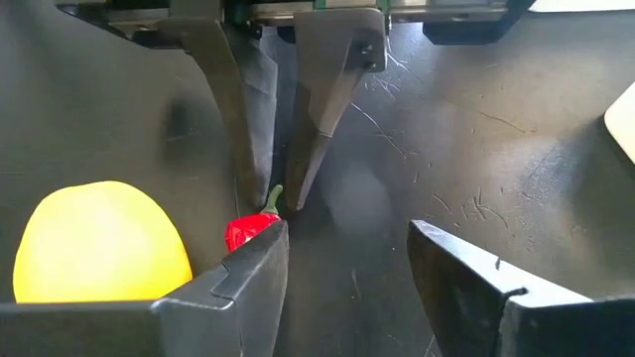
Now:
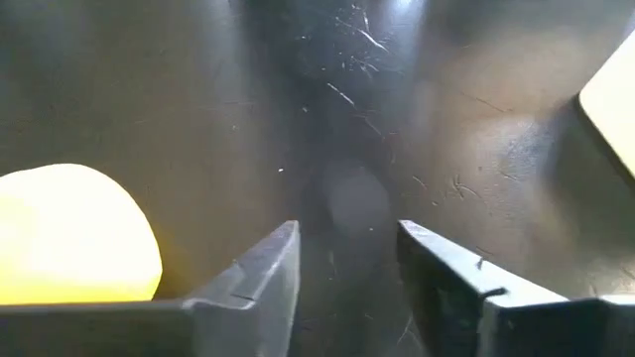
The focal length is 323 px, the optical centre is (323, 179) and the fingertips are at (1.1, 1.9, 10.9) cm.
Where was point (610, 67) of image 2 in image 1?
out of view
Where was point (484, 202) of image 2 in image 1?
[506, 224]
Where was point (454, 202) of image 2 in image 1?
[476, 223]
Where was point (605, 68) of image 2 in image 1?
[632, 91]
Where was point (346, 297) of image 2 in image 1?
[368, 316]
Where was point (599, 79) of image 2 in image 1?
[626, 102]
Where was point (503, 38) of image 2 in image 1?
[524, 59]
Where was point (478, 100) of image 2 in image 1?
[500, 121]
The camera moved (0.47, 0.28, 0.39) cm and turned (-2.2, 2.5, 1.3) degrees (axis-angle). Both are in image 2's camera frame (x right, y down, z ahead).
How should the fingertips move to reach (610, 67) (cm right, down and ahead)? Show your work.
Match in image 1: out of view, so can't triangulate
Estimated depth ≈ 19.4 cm
Right of the camera ≈ 17.5 cm
Down from the camera ≈ -6.8 cm
Offset = (right, down, depth) − fingertips = (17.5, -6.8, 19.4) − (1.1, 1.9, 10.9) = (16.4, -8.7, 8.5) cm
Would closing now pinch that exact spot? no
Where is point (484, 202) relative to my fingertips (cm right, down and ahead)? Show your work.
Match in image 1: (506, 224)
Lens distortion: small
Corrected for the turn = (506, 224) rotated by (2.2, -2.5, -1.3) degrees = (488, 207)
Shift in y = 207 − 202 = 5 px, too small to triangulate
Estimated depth ≈ 16.8 cm
Right of the camera = (x − centre x) × depth ÷ focal length = (484 − 323) × 16.8 ÷ 323 = 8.4 cm
Down from the camera = (y − centre y) × depth ÷ focal length = (202 − 179) × 16.8 ÷ 323 = 1.2 cm
Offset = (right, down, depth) − fingertips = (8.4, 1.2, 16.8) − (1.1, 1.9, 10.9) = (7.3, -0.7, 5.9) cm
Would closing now pinch that exact spot? no
